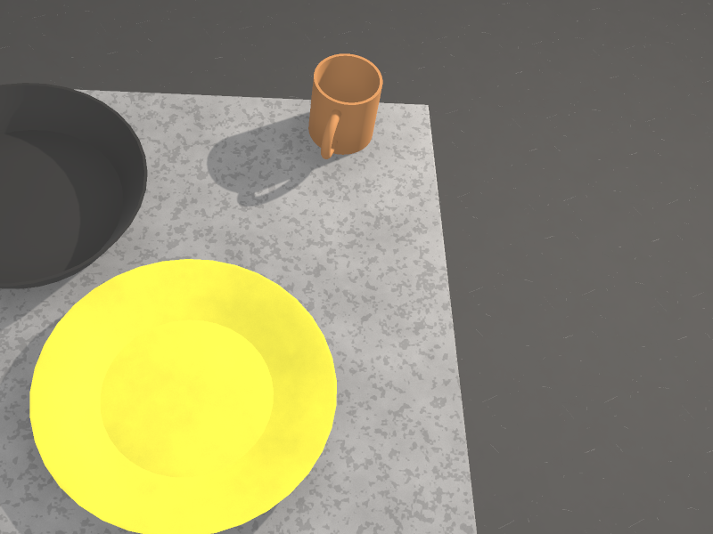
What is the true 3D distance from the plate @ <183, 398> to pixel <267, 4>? 5.3 ft
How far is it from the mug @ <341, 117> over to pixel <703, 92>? 5.3 ft
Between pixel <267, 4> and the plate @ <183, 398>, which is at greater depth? pixel <267, 4>
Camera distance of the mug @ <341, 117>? 3.0 ft
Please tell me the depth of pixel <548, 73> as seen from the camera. 7.3 ft
